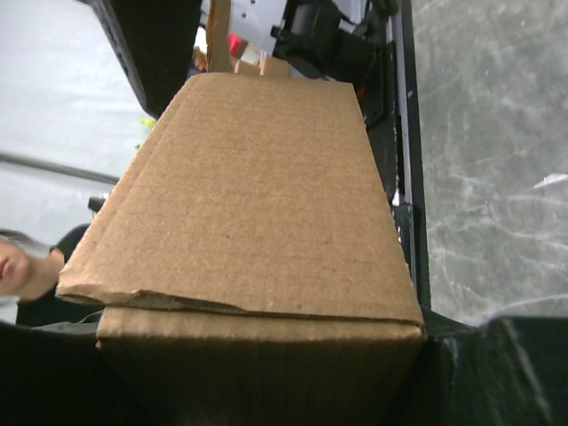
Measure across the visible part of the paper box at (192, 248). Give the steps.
Actual size ≈ 5.2 cm
Edge pixels: (76, 248), (400, 248)
Apparent size = 400 - 76 = 324 px
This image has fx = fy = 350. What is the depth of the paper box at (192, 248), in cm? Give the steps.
Depth = focal length * actual size / apparent size = 350 * 5.2 / 324 = 5.6 cm
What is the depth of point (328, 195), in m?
0.07
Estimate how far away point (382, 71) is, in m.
0.46
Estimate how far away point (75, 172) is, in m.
2.12
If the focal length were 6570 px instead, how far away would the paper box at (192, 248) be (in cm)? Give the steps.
Depth = focal length * actual size / apparent size = 6570 * 5.2 / 324 = 105.4 cm
